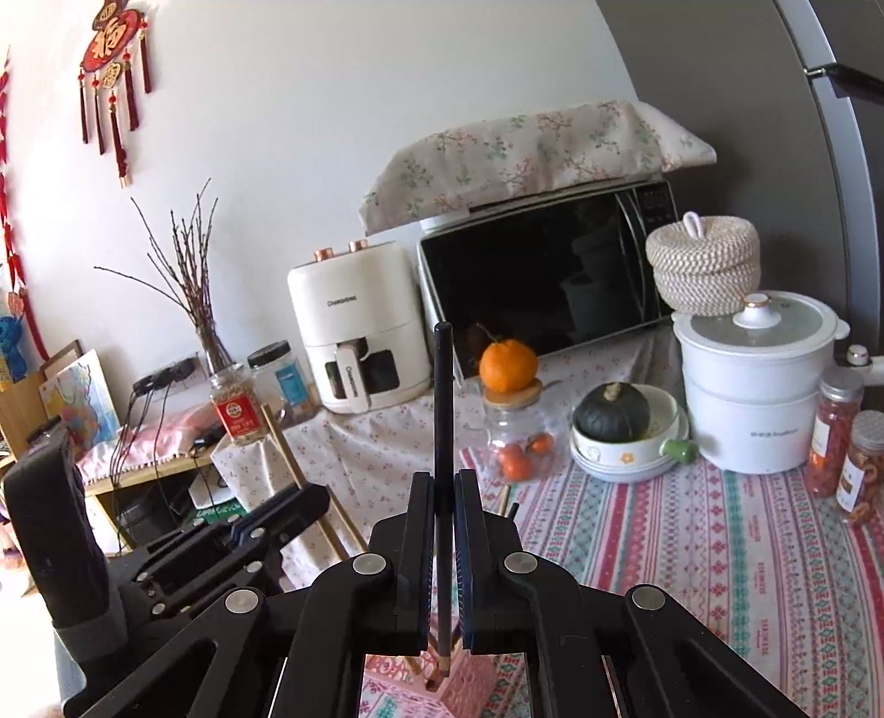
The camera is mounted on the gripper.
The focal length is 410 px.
Question: Does the fryer have a width larger than 31 centimeters?
Answer: No

Question: Estimate how far from the lens the fryer is.
Answer: The depth is 70.3 centimeters.

Question: How far is the basket from where the picture was taken?
Answer: Looks like 25.3 centimeters.

